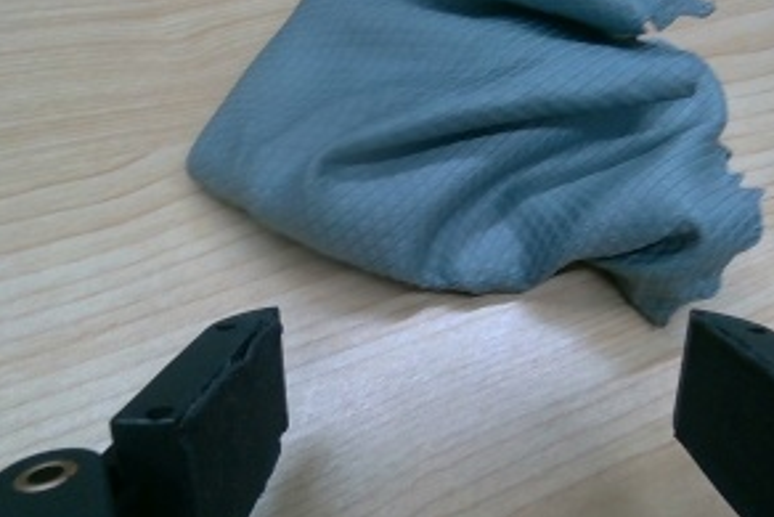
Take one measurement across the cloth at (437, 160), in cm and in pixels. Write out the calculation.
Real size ~ 13.6 cm
Opposite edges: (189, 160), (727, 160)
Size in pixels = 727 - 189 = 538 px
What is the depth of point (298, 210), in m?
0.120
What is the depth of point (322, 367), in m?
0.122
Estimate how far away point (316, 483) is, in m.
0.109
